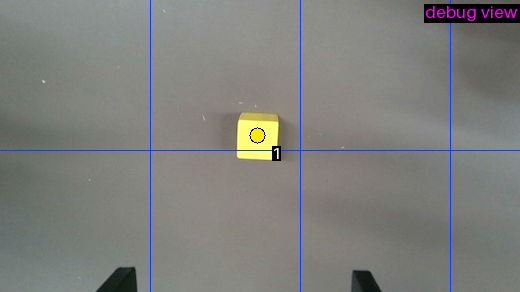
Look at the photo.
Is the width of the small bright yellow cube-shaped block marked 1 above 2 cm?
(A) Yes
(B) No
(A) Yes

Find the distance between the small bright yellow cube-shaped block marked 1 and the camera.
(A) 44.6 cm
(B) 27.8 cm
(A) 44.6 cm

